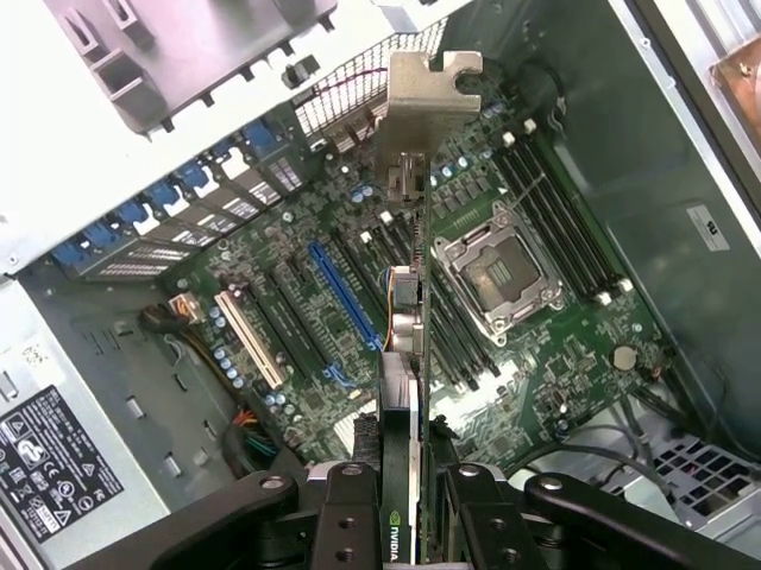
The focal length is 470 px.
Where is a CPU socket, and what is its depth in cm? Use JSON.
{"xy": [501, 273], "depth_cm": 37.8}
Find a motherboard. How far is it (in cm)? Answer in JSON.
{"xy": [545, 333], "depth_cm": 38.2}
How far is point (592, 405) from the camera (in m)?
0.385
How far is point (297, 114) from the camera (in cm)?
29.2
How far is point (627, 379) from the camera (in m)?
0.385
